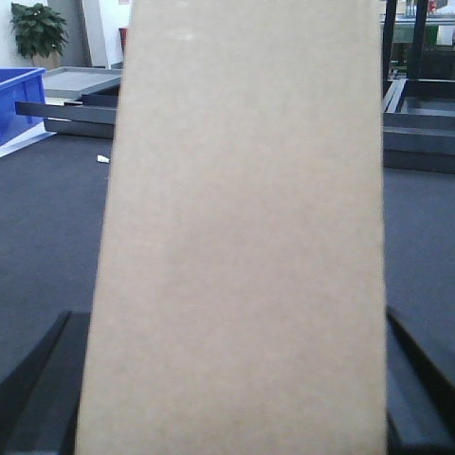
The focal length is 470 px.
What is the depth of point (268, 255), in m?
0.082
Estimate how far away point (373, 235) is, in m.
0.083
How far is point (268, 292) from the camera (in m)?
0.081
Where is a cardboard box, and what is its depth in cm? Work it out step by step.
Pixel: (239, 236)
Edges: (103, 227), (383, 227)
Size in the image = 383 − 103 = 280 px
Actual size ≈ 4.9 cm
Distance from the camera = focal length × actual size ÷ size in the image = 470 × 4.9 ÷ 280 = 8.2 cm
